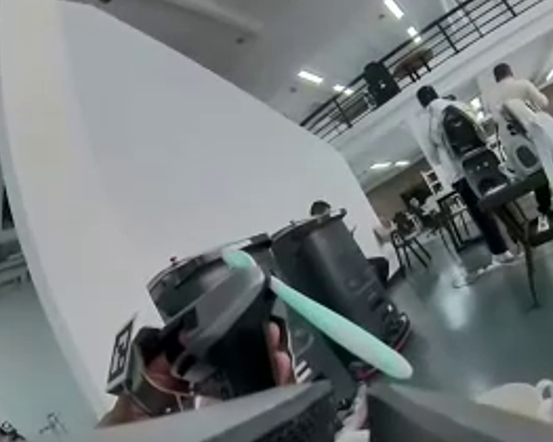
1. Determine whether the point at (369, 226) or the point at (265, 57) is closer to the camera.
The point at (369, 226).
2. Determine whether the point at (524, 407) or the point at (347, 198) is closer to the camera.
The point at (524, 407).
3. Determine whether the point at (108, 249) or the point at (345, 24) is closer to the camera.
The point at (108, 249).
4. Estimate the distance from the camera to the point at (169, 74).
About 2.70 meters.
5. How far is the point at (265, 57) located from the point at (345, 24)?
About 1.87 meters.
